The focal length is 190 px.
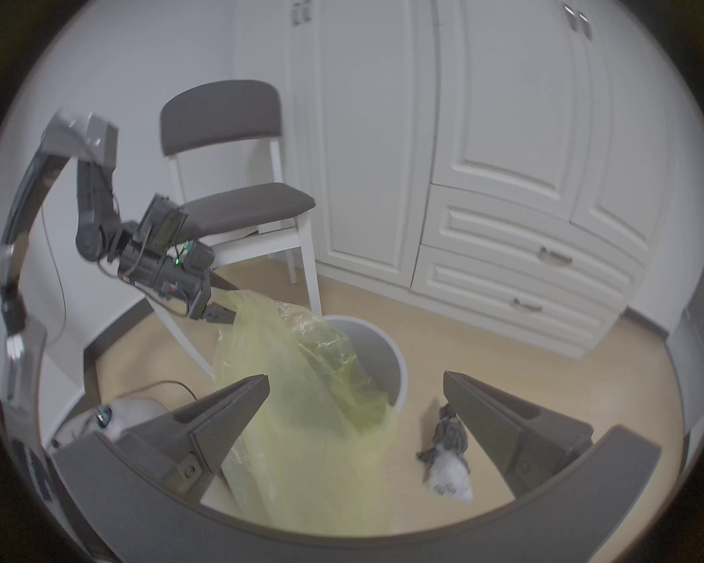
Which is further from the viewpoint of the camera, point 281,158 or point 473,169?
point 281,158

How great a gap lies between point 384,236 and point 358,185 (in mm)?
183

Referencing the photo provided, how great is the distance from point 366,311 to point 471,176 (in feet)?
1.790

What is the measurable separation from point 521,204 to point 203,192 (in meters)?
1.211

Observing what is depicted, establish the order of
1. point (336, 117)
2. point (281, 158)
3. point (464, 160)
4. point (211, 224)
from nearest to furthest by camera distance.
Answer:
1. point (211, 224)
2. point (464, 160)
3. point (336, 117)
4. point (281, 158)

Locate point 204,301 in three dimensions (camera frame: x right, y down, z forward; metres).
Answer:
(-0.205, 0.027, 0.222)

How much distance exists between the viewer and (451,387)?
8.3 cm

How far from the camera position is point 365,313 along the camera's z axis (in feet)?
2.290

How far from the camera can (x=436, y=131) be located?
0.373m

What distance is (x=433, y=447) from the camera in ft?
1.008

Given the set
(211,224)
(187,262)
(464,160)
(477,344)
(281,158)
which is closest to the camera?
(187,262)

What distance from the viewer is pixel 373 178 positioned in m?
0.522

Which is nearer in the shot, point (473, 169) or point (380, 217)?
point (473, 169)

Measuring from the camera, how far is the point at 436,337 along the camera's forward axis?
1.967ft

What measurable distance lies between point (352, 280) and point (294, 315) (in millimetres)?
487

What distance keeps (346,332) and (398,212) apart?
0.388 m

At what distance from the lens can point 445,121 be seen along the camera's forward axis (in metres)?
0.348

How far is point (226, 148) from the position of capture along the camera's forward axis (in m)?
0.647

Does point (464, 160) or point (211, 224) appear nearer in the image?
point (211, 224)

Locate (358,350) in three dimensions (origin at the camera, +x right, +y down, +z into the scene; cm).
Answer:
(1.5, 14.1, 38.3)

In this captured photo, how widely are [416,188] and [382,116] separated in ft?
0.728

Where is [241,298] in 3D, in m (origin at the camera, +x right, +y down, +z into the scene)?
(-0.174, 0.025, 0.273)

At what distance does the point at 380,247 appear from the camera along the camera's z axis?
64.7 cm
